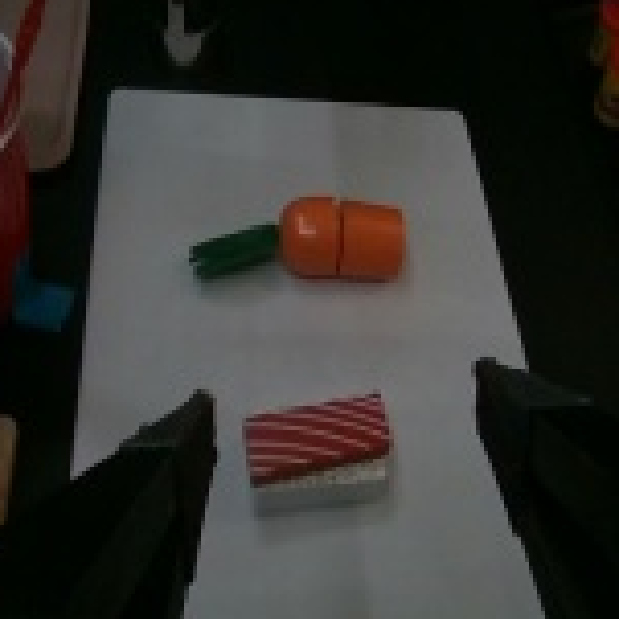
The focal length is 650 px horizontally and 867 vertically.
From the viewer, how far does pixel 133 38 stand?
18.21 inches

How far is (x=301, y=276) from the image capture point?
15.35 inches

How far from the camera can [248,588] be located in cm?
30.8

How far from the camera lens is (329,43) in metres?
0.488

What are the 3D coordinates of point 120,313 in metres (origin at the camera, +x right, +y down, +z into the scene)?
(-0.106, 0.002, 0.365)

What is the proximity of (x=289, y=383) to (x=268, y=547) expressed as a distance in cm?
7.1

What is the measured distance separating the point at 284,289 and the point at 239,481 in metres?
0.095

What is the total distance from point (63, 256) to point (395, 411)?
0.203m

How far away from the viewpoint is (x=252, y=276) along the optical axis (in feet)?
1.265

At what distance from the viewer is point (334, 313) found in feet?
1.253

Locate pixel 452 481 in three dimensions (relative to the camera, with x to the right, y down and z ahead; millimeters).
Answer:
(77, 70, 344)

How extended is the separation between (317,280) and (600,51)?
1.657 ft

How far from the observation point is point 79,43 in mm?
448

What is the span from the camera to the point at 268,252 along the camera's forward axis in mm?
375

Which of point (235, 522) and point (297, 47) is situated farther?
point (297, 47)

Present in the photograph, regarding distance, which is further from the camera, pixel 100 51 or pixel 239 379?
pixel 100 51

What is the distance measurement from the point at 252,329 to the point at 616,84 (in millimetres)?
521

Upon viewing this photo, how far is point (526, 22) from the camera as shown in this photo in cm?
53.4

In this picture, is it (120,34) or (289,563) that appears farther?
(120,34)

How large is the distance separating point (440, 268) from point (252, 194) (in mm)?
125

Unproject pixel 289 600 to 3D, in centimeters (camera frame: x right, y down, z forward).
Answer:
(-1.0, 10.4, 30.8)
